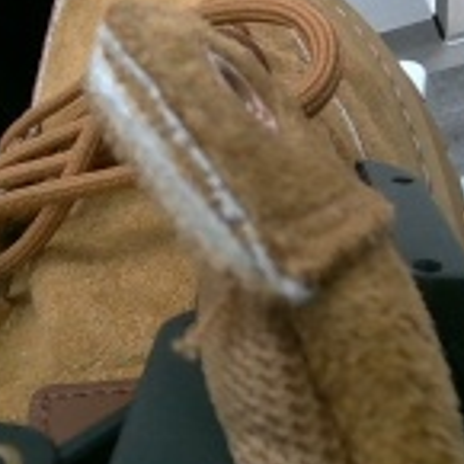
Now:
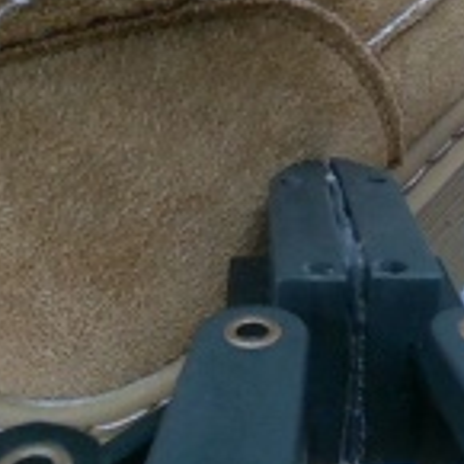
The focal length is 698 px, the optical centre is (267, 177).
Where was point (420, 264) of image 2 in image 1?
on the gripper
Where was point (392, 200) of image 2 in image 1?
on the gripper
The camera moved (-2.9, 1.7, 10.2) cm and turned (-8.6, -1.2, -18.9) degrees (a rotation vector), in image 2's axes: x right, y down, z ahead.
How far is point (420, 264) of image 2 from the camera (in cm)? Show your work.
Same point in image 1: it moves with the camera, so can't triangulate
Depth: about 7.9 cm
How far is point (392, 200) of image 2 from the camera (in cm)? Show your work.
Same point in image 1: it moves with the camera, so can't triangulate
Depth: about 9.5 cm
